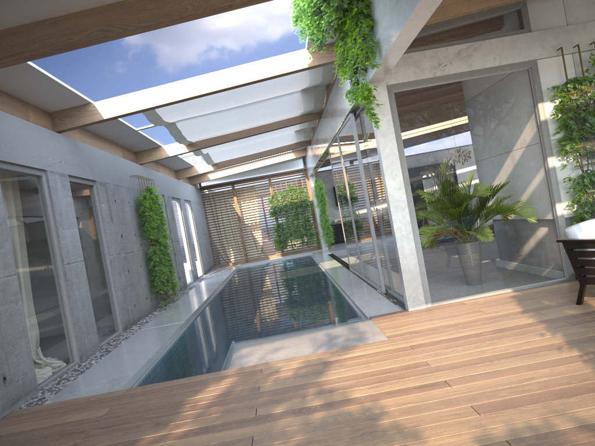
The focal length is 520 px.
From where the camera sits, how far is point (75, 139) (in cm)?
795

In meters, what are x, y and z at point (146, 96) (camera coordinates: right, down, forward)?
(-2.11, -1.78, 7.22)

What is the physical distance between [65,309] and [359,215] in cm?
461

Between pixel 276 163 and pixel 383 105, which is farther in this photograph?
pixel 276 163

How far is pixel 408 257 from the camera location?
19.8 feet

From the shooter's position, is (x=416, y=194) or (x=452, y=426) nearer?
(x=452, y=426)

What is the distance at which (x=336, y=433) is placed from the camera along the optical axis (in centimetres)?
308

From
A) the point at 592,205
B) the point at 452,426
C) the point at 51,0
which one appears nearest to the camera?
the point at 452,426

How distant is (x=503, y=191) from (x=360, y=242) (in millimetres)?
3256

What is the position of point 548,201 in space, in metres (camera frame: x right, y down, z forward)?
(3.00, -0.26, 6.15)

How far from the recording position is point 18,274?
554cm

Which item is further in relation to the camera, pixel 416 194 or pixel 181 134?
pixel 181 134

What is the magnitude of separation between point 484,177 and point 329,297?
3.50 metres

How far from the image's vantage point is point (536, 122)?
614 centimetres

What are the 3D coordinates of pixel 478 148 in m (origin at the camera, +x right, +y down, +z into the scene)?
(2.15, -0.89, 6.12)

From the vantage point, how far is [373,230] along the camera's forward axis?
25.0ft

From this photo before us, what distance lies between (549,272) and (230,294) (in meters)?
6.88

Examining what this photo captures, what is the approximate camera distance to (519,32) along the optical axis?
20.0 ft

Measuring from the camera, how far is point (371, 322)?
5.83 meters

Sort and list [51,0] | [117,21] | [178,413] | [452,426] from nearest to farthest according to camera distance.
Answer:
[452,426] → [178,413] → [51,0] → [117,21]

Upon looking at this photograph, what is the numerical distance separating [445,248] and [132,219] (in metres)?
6.20

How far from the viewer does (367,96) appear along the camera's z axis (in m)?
5.73

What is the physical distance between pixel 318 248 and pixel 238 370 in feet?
48.7
